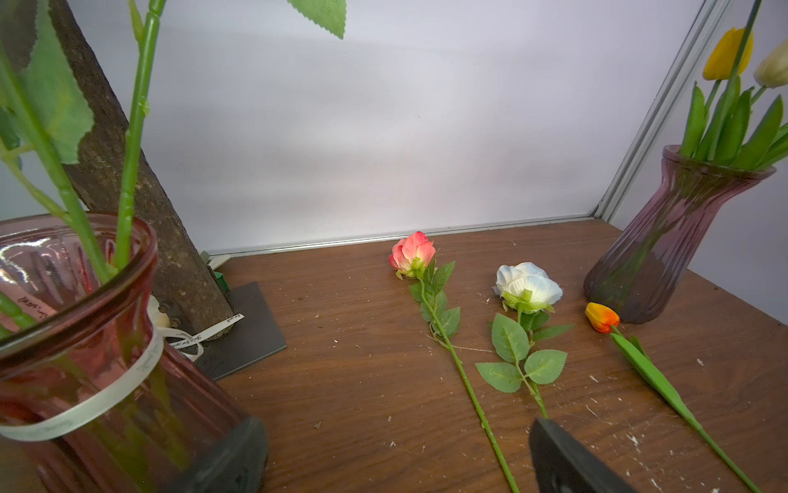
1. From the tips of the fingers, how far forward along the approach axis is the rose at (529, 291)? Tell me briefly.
Estimated 270 mm.
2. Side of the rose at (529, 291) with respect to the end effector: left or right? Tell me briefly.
From what I can see, right.
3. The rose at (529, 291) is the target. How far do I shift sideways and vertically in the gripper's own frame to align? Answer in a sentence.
Shift 190 mm right and 117 mm down.
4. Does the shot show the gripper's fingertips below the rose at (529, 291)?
Yes.
